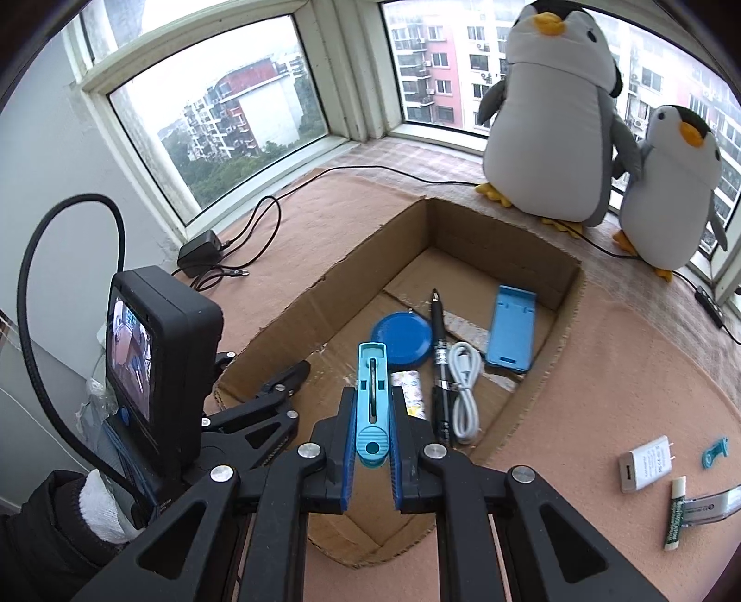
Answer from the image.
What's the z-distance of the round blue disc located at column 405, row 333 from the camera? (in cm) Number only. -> 23.2
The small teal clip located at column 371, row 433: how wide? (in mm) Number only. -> 12
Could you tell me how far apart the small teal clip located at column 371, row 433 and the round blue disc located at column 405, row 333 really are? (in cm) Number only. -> 14.1
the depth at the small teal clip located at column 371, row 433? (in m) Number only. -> 0.097
